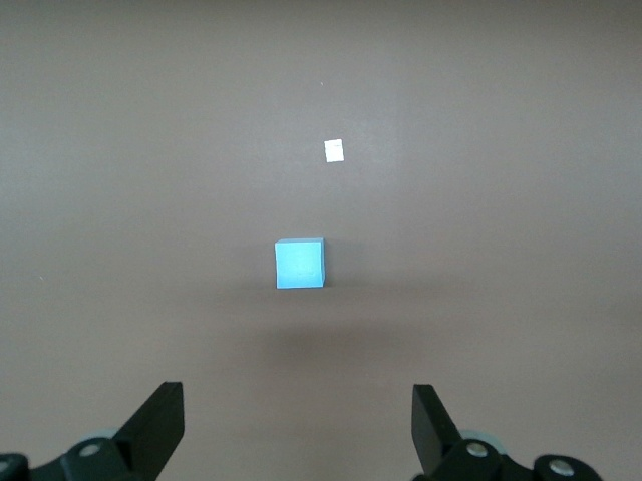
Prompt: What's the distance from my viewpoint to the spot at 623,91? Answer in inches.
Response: Approx. 20.7 in.

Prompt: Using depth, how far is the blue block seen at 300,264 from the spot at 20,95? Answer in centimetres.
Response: Approx. 47.0 cm.

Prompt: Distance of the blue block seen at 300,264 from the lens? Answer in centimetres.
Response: Approx. 50.3 cm.

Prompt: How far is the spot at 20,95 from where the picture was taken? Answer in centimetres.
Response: Approx. 55.1 cm.

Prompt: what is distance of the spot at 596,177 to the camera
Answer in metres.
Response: Approx. 0.538 m.

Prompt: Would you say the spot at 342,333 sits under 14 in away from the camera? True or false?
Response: False.

